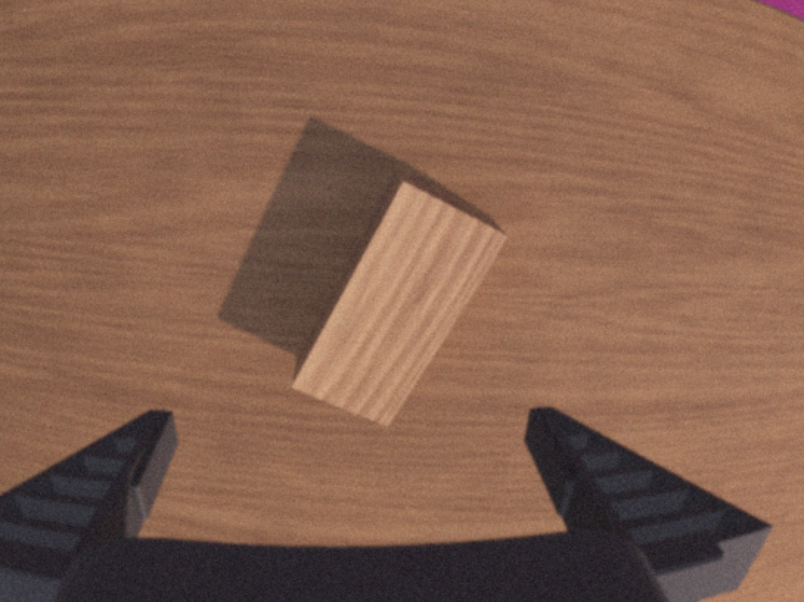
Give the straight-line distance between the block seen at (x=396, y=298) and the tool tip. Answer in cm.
roughly 12.1 centimeters
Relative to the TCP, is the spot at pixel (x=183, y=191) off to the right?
no
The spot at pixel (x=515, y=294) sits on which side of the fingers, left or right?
right
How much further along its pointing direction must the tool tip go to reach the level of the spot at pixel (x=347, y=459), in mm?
roughly 150 millimeters
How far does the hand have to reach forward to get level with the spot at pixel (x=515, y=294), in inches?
roughly 5.7 inches
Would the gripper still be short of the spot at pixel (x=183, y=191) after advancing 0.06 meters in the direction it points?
yes
